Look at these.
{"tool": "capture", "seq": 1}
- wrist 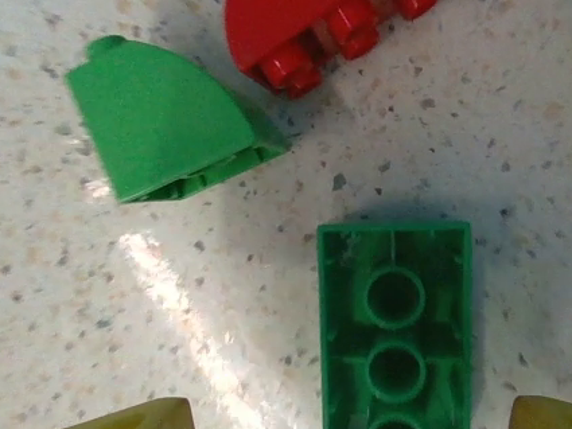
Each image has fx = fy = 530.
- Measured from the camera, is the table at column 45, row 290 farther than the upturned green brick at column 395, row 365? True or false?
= True.
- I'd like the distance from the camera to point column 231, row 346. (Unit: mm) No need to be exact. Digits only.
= 139
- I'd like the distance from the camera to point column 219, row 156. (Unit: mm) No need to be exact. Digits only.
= 105
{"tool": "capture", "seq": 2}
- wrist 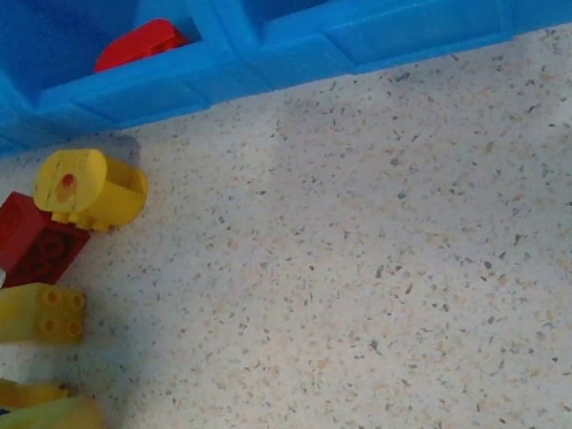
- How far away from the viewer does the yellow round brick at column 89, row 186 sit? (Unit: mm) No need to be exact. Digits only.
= 307
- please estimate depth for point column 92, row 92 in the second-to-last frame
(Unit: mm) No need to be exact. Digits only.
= 109
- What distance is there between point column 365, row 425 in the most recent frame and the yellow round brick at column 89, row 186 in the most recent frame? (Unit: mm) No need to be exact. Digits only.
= 198
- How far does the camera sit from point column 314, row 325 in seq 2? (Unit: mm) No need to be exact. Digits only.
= 242
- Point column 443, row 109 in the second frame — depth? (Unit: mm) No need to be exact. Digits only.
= 238
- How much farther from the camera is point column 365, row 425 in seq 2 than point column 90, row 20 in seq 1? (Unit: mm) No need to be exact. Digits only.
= 74
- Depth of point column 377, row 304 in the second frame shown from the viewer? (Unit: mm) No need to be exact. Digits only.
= 228
